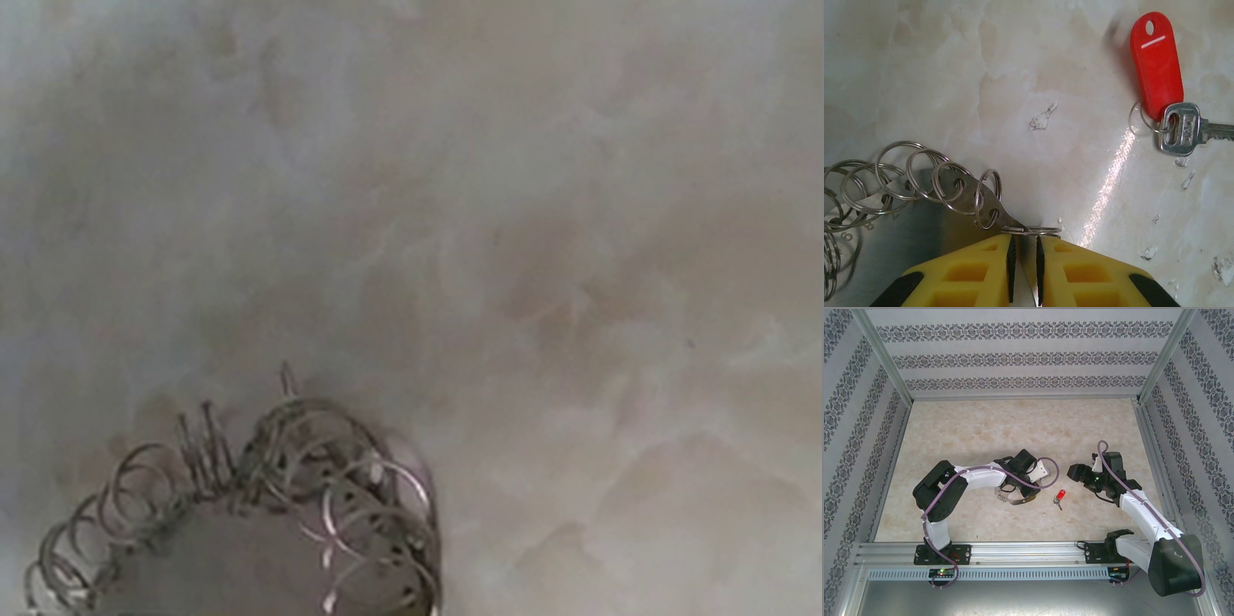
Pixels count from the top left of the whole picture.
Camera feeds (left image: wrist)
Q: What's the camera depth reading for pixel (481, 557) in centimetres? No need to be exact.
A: ~23 centimeters
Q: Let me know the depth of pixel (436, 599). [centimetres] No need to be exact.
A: ~24 centimeters
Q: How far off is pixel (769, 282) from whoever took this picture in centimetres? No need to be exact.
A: ~19 centimeters
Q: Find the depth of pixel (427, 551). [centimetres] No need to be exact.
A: ~25 centimeters
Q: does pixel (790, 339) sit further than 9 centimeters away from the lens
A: yes
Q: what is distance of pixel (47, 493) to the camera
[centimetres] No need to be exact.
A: ~38 centimeters
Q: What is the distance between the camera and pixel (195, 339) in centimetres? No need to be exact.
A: ~32 centimeters
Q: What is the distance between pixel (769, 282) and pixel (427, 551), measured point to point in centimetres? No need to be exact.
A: ~10 centimeters
